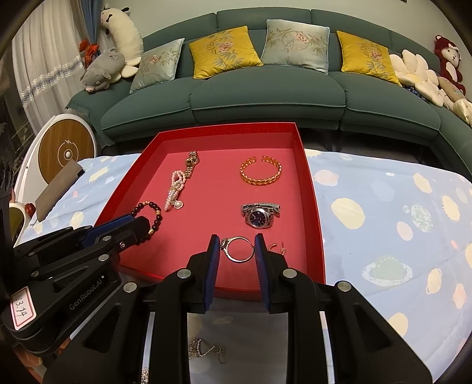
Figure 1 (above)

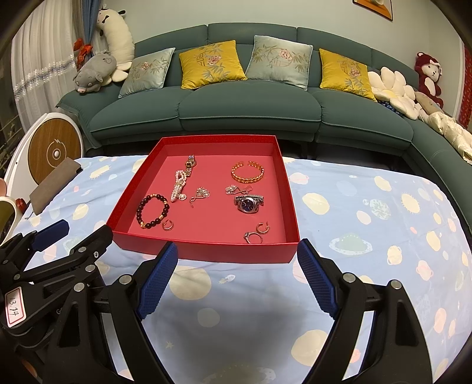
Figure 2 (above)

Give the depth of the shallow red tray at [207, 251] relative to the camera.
7.4 inches

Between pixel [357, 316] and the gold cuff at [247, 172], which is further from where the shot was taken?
the gold cuff at [247, 172]

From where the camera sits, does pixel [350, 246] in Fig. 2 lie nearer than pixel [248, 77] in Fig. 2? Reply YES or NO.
YES

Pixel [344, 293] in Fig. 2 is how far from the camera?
2.5 inches

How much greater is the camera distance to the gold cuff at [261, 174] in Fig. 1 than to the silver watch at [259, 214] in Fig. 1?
2.6 inches

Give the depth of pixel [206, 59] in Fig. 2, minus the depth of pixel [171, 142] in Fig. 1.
25.2 inches

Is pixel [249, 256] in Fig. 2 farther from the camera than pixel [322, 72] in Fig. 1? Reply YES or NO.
NO

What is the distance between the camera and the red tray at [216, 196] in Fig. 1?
9.4 inches

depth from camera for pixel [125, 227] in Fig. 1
4.7 inches

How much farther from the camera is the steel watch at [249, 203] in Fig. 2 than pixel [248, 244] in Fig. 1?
3.0 inches

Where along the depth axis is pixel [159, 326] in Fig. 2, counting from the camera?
5.8 inches

